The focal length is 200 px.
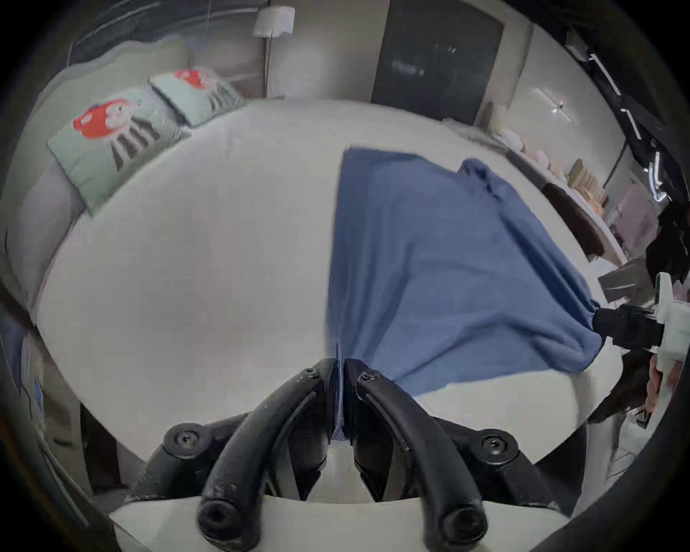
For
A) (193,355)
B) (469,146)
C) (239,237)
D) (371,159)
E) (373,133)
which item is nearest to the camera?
(193,355)

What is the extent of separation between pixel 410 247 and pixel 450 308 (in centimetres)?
8.4

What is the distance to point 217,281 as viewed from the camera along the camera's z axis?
0.18 meters

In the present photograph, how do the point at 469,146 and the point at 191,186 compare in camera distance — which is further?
the point at 469,146

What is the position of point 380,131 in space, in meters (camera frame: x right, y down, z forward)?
(0.104, -0.437, 0.514)

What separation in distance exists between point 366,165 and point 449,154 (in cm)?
35.9

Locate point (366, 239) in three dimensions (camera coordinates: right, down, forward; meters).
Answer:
(0.024, -0.041, 0.228)

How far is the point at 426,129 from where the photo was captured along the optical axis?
2.202ft

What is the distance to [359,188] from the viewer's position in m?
0.28

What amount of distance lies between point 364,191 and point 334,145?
199mm

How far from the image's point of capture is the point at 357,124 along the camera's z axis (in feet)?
1.75

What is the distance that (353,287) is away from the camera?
193 millimetres

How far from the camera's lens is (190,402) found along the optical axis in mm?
113

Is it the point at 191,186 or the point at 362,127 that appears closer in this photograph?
the point at 191,186

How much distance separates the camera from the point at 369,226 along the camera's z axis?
24.1 cm

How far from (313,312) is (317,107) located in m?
0.92

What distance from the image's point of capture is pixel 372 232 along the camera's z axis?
23.5 centimetres

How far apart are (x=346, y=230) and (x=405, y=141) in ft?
1.47

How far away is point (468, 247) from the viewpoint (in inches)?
9.65

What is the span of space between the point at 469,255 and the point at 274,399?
10.51 inches

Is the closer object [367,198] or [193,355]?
[193,355]

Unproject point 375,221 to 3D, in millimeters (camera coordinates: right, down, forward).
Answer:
(37, -67, 247)

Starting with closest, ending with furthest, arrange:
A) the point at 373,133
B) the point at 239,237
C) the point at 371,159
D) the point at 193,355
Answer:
the point at 193,355 → the point at 239,237 → the point at 371,159 → the point at 373,133
